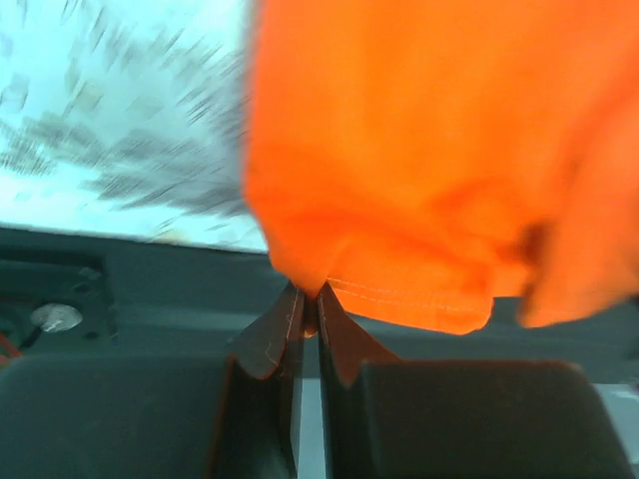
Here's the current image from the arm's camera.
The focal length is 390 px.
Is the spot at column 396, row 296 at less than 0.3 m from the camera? yes
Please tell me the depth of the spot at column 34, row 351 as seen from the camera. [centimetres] 21.4
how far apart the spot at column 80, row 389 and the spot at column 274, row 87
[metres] 0.120
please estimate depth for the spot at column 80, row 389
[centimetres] 3.1
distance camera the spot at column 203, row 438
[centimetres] 3.8
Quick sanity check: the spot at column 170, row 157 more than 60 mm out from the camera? yes
